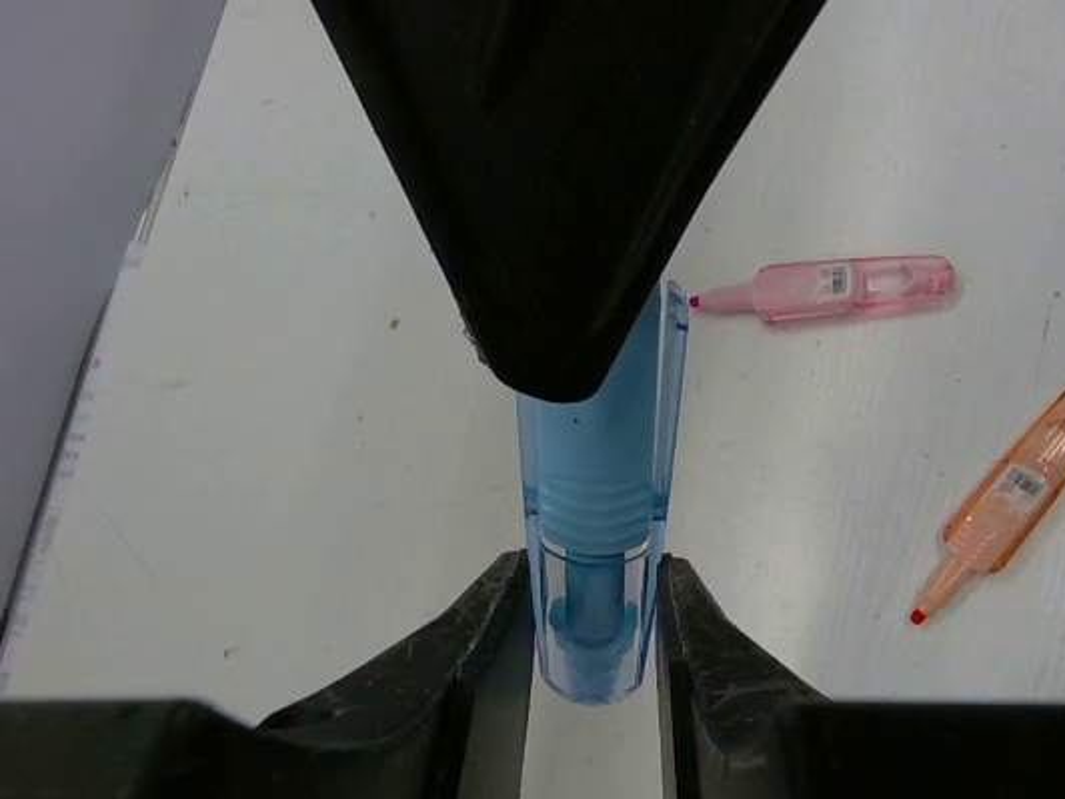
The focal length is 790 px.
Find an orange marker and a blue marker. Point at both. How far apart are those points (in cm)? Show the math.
Orange marker: at (997, 515), depth ≈ 30.8 cm
Blue marker: at (597, 459), depth ≈ 12.7 cm
Offset in the image plane ≈ 15.2 cm
Depth offset = 30.8 - 12.7 = 18.1 cm
Straight-line distance = √(offset in the image plane² + depth offset²) = √(15.2² + 18.1²) = 23.6 cm
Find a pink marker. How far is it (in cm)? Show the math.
Position in the image: (865, 285)
Opposite edges: (820, 260), (825, 318)
Apparent span = √((825 - 820)² + (318 - 260)²) = 58 px
Actual span ≈ 2.6 cm
Depth = focal length · actual span / apparent span = 790 · 2.6 / 58 = 35.4 cm
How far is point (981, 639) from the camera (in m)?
0.313
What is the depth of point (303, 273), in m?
0.468
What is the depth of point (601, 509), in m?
0.131
